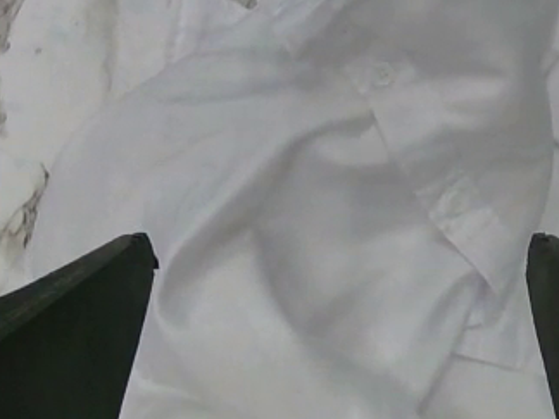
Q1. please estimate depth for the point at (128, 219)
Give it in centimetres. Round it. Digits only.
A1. 34

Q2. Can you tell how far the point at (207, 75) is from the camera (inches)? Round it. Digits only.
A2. 13

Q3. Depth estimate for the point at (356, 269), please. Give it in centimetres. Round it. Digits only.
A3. 34

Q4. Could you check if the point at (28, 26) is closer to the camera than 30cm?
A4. No

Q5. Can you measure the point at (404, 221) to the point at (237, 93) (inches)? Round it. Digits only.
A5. 4

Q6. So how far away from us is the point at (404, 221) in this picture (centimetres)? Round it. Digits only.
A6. 34

